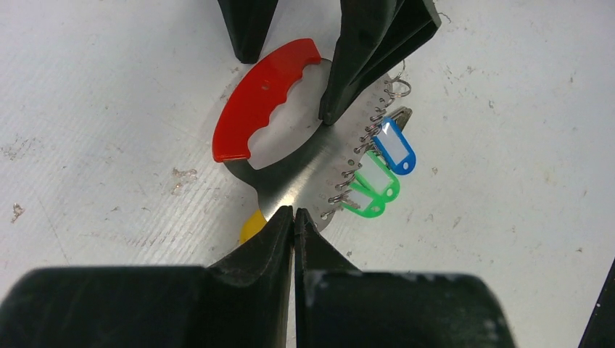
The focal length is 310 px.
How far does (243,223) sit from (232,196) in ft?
0.065

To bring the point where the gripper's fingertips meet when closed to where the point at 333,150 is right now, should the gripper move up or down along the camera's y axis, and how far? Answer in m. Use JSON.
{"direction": "up", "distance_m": 0.033}

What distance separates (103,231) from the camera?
0.196 metres

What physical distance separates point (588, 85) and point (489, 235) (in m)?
0.172

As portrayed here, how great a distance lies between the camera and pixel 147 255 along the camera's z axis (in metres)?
0.200

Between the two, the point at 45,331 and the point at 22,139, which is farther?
the point at 22,139

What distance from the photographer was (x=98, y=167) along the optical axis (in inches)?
7.75

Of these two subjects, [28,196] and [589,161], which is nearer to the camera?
[28,196]

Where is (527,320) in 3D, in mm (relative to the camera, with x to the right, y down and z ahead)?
(184, 118, 258)

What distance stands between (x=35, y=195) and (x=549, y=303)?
39.1 centimetres

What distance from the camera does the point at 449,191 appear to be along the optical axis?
248mm

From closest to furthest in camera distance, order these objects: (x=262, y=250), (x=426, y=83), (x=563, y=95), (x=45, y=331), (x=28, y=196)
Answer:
(x=45, y=331) → (x=262, y=250) → (x=28, y=196) → (x=426, y=83) → (x=563, y=95)

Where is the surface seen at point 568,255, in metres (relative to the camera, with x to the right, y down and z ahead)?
(0.228, 0.067, 0.269)

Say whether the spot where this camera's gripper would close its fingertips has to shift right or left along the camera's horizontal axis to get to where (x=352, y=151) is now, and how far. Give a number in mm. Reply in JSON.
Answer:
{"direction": "right", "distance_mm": 33}

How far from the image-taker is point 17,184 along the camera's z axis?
187 millimetres

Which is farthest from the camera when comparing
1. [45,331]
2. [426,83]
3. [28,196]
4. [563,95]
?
[563,95]

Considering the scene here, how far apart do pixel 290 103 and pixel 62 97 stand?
14.5 centimetres

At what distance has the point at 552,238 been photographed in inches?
10.50

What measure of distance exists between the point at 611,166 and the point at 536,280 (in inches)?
5.14

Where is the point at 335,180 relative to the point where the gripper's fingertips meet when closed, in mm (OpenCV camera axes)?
(22, -15, 32)

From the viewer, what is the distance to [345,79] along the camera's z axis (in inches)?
6.21

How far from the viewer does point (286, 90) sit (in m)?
0.202

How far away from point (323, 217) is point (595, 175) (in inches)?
10.74

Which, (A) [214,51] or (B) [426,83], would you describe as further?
(B) [426,83]

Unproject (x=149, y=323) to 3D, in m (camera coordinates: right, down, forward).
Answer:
(-0.015, 0.014, 0.030)

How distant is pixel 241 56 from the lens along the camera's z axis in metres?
0.203

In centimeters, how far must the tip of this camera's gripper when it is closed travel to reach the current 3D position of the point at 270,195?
2.6
